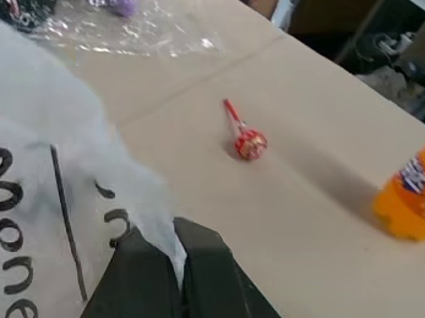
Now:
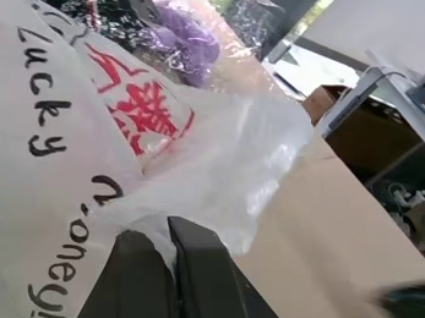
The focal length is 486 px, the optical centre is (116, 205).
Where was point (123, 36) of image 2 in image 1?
out of view
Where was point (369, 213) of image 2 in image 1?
[331, 79]
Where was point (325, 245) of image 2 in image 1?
[289, 124]
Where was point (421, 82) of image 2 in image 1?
out of view
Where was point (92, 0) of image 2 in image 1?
out of view
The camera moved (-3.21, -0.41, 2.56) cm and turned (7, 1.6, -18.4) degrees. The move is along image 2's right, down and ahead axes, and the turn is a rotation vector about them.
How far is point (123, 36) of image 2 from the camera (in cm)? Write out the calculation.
In image 1: out of view, so can't triangulate
Estimated depth ~ 41.9 cm
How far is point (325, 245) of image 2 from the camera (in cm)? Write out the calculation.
In image 1: (289, 124)
Lens distortion: small
Without the rotation = (289, 124) rotated by (-7, -1.6, 18.4) degrees = (280, 239)
Shift in x = 280 - 325 = -45 px
Pixels from centre = 280 - 116 = 164 px
Depth = (focal length * move right - pixels from centre * move ahead) / shift = (486 * (-3.21) - 164 * 2.56) / (-45) = (-1560.06 - 419.84) / (-45) = -1979.9 / (-45) = 44.0 cm
